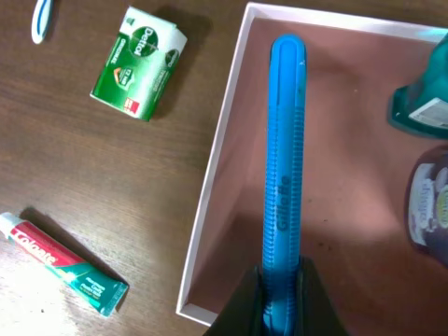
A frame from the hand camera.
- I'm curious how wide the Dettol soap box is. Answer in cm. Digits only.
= 5.4
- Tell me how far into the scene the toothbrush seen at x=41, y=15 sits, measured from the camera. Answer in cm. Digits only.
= 30.2
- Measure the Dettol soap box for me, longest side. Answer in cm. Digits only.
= 8.6
